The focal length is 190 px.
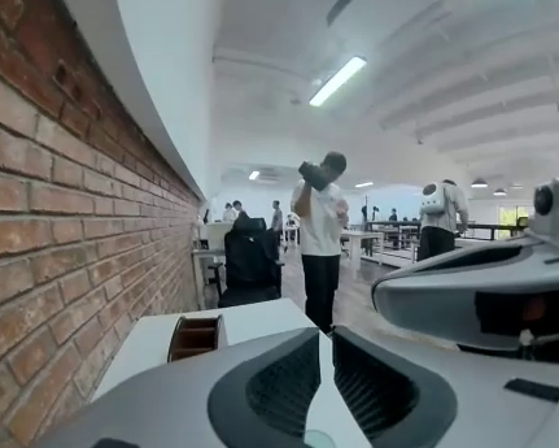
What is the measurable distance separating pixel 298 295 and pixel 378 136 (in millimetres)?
3656

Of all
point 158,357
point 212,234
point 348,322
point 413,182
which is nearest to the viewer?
point 158,357

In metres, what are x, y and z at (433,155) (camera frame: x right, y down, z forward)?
(3.927, -1.911, 3.963)

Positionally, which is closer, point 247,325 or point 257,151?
point 247,325

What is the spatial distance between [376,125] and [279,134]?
7.268 ft

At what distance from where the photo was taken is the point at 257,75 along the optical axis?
231.1 cm

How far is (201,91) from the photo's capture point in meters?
1.41

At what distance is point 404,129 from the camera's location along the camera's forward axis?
360.4 centimetres

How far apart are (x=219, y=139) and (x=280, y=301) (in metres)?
3.01

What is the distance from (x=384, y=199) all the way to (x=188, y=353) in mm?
4802

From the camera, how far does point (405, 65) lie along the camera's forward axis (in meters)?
1.90

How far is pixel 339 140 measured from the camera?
3.60 meters

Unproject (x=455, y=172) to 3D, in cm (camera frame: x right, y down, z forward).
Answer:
(481.3, -157.6, 398.2)

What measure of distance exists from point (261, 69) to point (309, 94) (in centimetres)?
98.0

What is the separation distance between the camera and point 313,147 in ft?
11.57

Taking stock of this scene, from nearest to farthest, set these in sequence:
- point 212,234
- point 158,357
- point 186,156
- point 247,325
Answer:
point 158,357 → point 247,325 → point 186,156 → point 212,234

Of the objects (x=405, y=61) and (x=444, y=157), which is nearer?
(x=405, y=61)

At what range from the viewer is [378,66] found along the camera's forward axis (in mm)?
2070

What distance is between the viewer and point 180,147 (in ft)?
3.13

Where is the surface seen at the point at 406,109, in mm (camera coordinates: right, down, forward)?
(2284, -2246, 2910)

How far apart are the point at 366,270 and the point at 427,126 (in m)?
3.50

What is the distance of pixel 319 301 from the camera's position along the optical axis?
1412mm

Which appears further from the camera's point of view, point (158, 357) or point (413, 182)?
point (413, 182)
